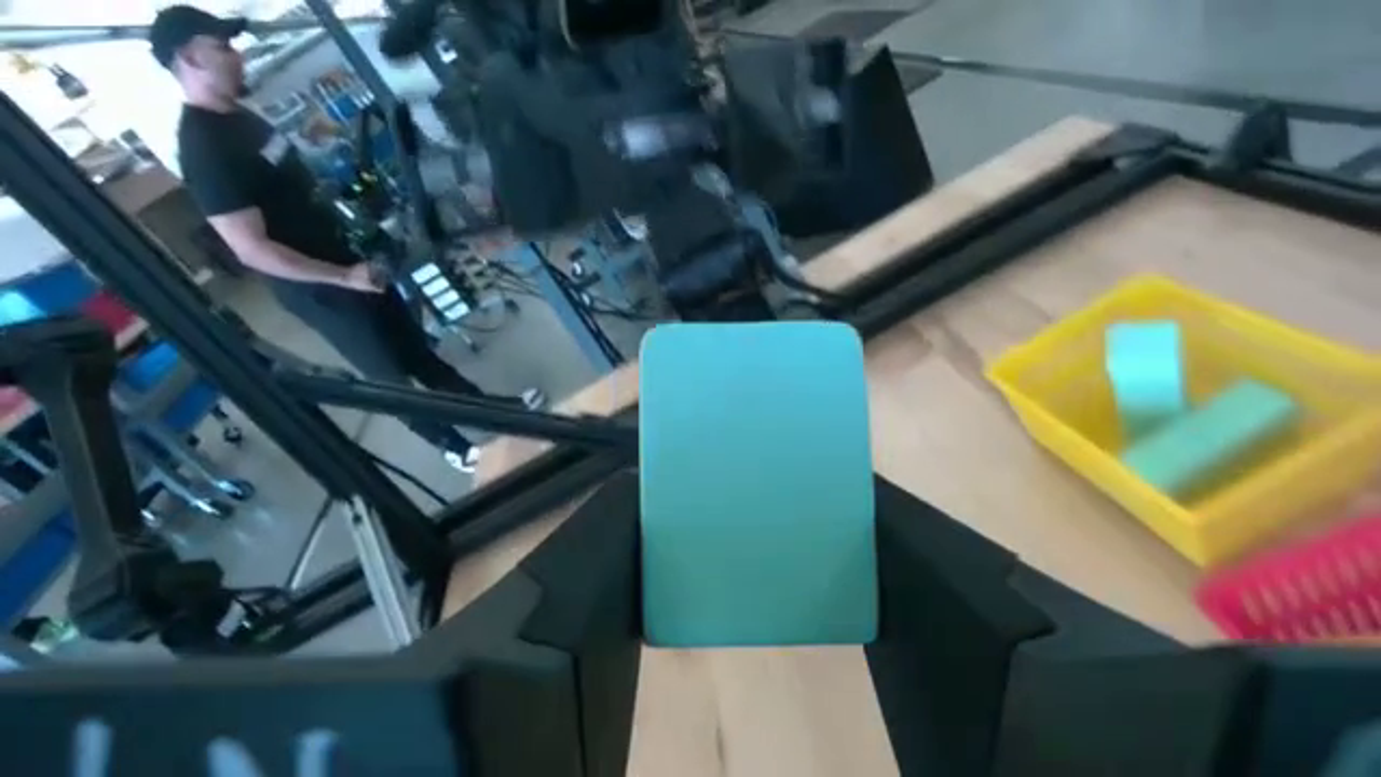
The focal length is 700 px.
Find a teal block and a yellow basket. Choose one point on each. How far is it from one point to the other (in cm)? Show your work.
Teal block: pixel (760, 542), depth ~ 9.1 cm
Yellow basket: pixel (1047, 374), depth ~ 41.9 cm
Offset across the image ~ 20.9 cm
Depth offset = 41.9 - 9.1 = 32.8 cm
Straight-line distance = sqrt(offset across the image**2 + depth offset**2) = sqrt(20.9**2 + 32.8**2) = 38.9 cm
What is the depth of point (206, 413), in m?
3.623
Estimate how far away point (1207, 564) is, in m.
0.316
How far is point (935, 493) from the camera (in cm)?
43.5
